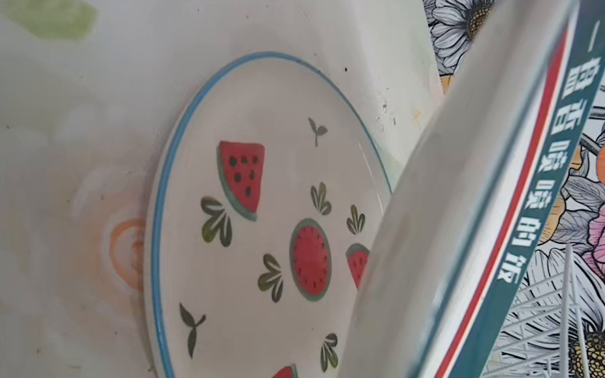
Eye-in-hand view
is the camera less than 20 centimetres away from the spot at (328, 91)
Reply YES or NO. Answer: NO.
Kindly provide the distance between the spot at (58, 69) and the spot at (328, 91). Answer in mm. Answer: 173 millimetres.
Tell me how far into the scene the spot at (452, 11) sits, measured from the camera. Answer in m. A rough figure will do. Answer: 0.54 metres.
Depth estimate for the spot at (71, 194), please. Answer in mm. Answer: 145 millimetres.
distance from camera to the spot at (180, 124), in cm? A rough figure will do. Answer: 18 centimetres.
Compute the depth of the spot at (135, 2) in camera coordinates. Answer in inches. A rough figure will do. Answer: 7 inches.
